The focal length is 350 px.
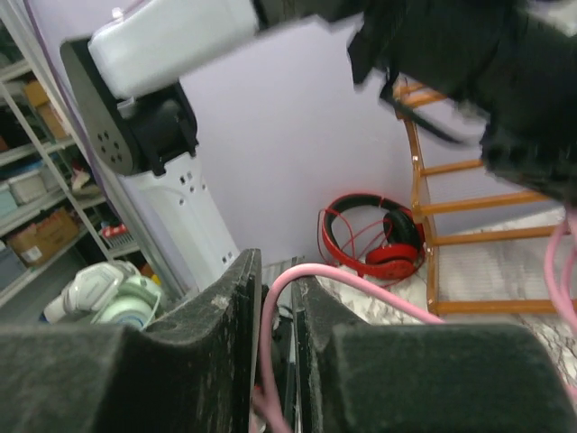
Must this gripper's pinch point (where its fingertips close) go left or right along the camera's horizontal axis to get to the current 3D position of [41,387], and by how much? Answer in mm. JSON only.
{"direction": "left", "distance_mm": 16}

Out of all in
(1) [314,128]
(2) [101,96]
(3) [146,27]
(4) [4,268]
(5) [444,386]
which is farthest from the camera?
(4) [4,268]

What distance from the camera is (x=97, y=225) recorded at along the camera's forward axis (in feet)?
7.827

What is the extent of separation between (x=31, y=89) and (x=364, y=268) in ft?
7.712

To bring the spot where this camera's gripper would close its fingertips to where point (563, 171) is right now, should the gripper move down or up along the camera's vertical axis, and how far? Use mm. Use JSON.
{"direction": "up", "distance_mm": 45}

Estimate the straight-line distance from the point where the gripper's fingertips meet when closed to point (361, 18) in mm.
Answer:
141

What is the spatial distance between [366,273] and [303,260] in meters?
0.207

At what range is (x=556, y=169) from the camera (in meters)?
0.187

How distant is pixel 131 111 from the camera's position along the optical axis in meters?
0.333

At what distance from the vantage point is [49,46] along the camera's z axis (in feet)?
1.956

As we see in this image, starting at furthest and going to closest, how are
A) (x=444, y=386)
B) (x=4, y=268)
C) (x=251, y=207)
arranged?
1. (x=4, y=268)
2. (x=251, y=207)
3. (x=444, y=386)

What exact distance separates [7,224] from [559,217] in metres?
2.418

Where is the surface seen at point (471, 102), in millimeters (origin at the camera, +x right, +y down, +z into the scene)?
(98, -63, 190)

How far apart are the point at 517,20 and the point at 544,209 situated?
0.587 meters

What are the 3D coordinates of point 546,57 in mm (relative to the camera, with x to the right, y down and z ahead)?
(127, -80, 173)

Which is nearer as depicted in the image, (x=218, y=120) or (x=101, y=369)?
(x=101, y=369)

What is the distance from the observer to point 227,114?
0.653 m

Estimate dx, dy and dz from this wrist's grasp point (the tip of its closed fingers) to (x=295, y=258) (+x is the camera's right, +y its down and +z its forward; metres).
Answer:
(0.015, 0.067, 0.629)

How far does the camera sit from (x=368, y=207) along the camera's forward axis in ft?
2.278

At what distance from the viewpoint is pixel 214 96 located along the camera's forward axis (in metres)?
0.641

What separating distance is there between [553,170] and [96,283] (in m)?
0.810

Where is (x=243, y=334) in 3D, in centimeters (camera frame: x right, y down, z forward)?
(-1.4, 3.4, 10.5)

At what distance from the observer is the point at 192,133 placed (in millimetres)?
376

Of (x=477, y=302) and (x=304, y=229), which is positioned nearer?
(x=477, y=302)

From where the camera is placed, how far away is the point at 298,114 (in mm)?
641

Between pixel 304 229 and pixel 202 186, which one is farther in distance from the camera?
pixel 304 229

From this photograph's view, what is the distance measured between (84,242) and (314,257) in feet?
7.478
